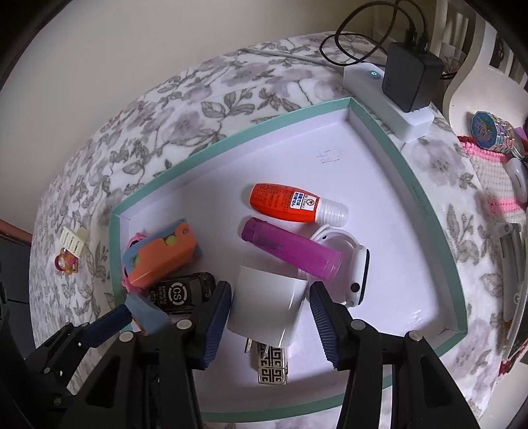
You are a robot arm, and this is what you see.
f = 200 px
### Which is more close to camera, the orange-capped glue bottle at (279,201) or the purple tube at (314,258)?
The purple tube.

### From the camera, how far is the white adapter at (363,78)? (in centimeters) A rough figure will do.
Roughly 16 centimeters.

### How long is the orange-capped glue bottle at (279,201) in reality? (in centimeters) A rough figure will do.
Roughly 7 centimeters.

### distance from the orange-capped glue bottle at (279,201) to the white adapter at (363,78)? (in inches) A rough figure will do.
Roughly 7 inches.

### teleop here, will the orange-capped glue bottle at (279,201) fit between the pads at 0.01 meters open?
No.

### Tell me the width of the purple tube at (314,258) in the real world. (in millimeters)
Roughly 19 millimeters.

